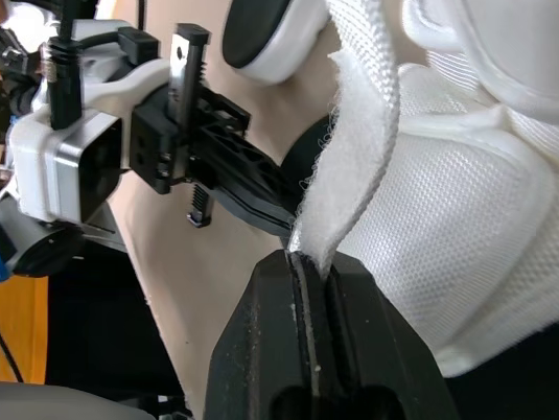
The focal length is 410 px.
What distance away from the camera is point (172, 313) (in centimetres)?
30.4

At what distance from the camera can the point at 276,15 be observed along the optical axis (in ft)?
0.72

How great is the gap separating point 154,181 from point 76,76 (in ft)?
0.20

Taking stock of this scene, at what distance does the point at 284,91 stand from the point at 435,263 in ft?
0.56

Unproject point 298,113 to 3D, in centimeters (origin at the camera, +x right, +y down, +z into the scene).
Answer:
(1.1, -5.6, 24.3)

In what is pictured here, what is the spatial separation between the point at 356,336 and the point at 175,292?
26.5 cm

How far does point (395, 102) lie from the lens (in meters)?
0.07

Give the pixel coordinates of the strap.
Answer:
[369,103]

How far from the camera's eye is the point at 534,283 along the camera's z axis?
10.6 cm

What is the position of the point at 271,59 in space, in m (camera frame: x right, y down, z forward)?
(-0.005, -0.084, 0.231)

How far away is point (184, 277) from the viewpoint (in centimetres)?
30.2

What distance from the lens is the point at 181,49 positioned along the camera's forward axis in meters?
0.18

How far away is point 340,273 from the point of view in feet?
0.24

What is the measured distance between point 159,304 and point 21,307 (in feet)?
1.47

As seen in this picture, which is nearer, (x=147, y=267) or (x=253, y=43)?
(x=253, y=43)

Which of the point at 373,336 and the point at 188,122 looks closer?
the point at 373,336

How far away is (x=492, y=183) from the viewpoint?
4.16 inches

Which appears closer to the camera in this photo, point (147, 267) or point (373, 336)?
point (373, 336)
